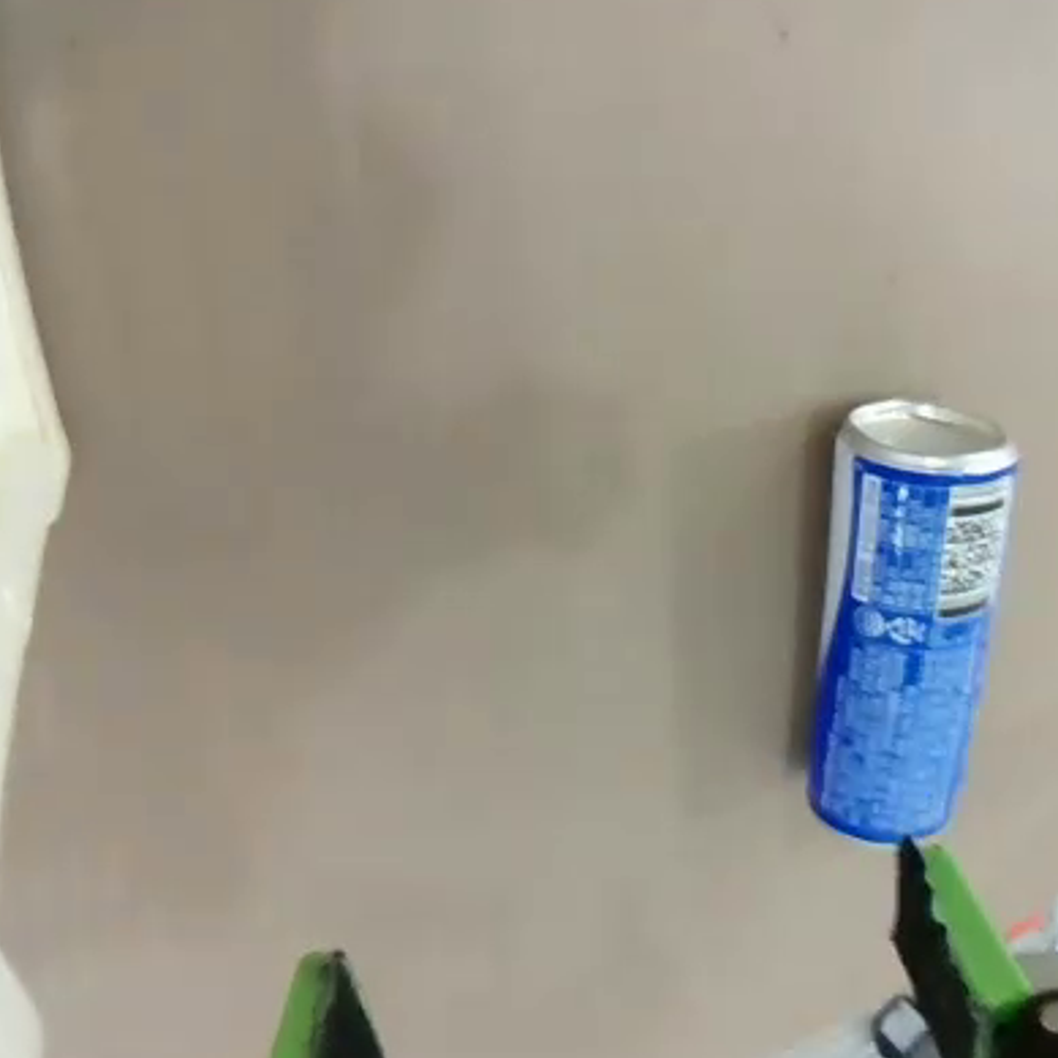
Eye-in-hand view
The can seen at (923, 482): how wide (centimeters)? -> 4.9
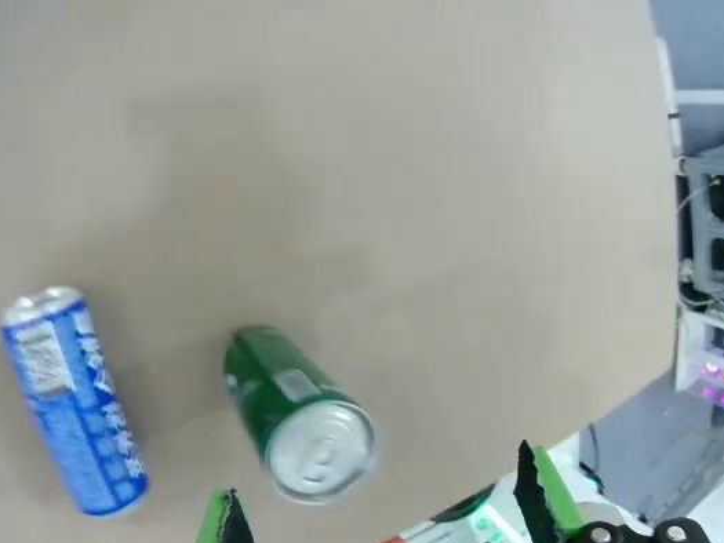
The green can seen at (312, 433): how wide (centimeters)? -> 4.5
